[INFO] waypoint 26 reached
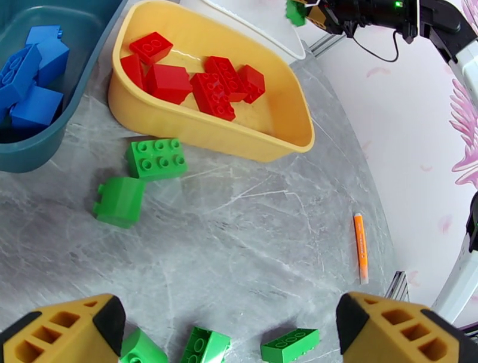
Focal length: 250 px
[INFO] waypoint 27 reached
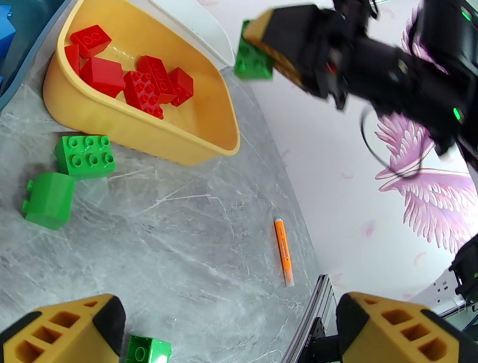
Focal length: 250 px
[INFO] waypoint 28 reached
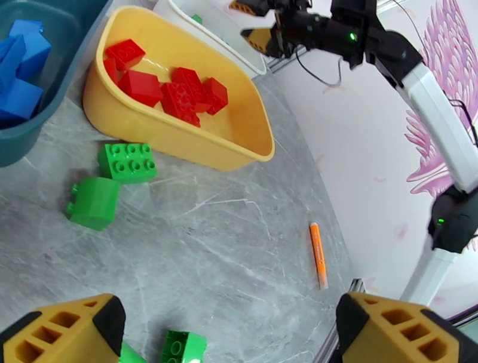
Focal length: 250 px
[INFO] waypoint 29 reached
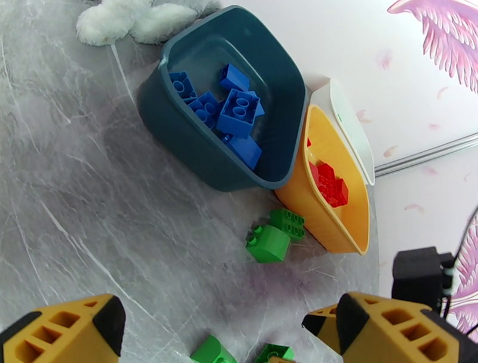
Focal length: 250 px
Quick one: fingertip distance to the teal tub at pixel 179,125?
13.7 cm away.
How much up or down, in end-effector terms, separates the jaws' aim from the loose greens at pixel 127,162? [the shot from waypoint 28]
A correction of 1.2 cm up.
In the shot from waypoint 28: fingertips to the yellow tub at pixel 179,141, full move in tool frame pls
5.0 cm left, 1.8 cm up and 16.4 cm forward to reach the yellow tub at pixel 179,141.
